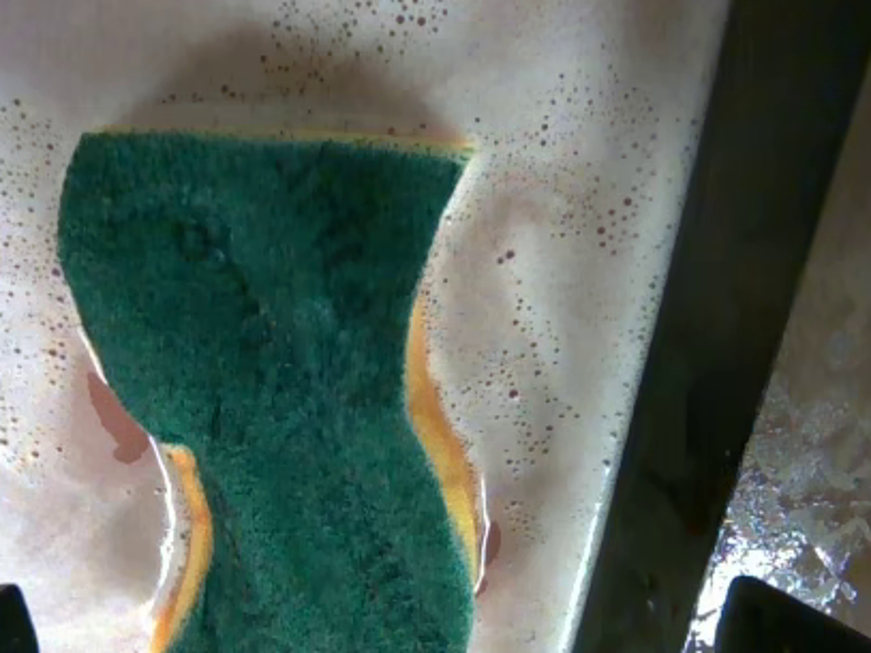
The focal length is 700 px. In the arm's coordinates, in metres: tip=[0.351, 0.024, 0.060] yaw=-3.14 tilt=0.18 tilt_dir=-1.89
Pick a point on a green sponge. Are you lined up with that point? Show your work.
Green sponge: at (283, 416)
Going straight down, the gripper lands at: (364, 506)
Error right in the picture ≈ -0.014 m
Error up in the picture ≈ 0.018 m
Picture right, in the arm's axes = (cos(yaw), sin(yaw)) = (cos(-3.14), sin(-3.14)) = (-1.000, -0.002)
Picture up, in the arm's axes = (-sin(yaw), cos(yaw)) = (0.002, -1.000)
Move = error right × picture right + error up × picture up = -0.014 × (-1.000, -0.002) + 0.018 × (0.002, -1.000) = (0.014, -0.018) m
Target = tip + move = (0.351, 0.024) + (0.014, -0.018) = (0.365, 0.006) m
Length of the move = √(0.014² + (-0.018)²) = 0.023 m
Lined up (within 0.02 m)? 0.023 ≥ 0.02, so no
